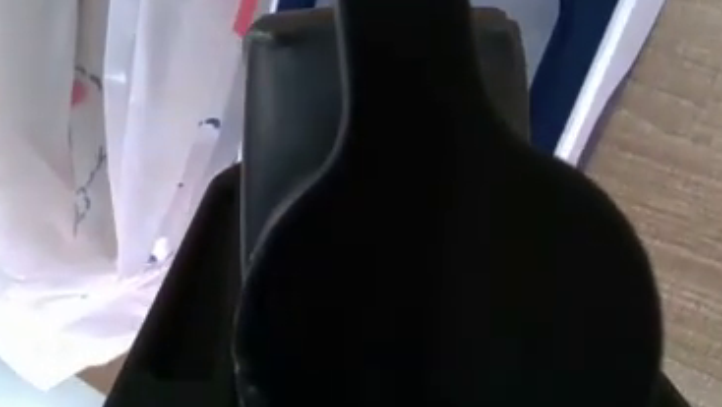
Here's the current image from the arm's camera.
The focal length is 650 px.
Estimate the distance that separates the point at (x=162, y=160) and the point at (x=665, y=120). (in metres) 0.150 m.
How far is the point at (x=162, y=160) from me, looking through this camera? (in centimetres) 19.6 cm.
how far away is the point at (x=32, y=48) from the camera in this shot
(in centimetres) 29.0 cm.
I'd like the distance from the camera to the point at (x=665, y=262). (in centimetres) 19.7 cm.
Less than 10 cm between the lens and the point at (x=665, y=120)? No.
